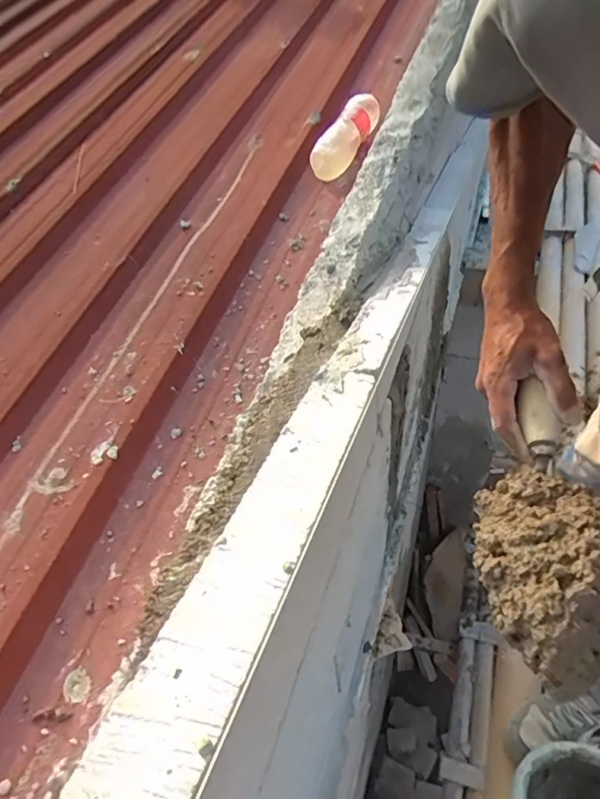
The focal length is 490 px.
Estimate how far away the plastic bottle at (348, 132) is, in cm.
127.9
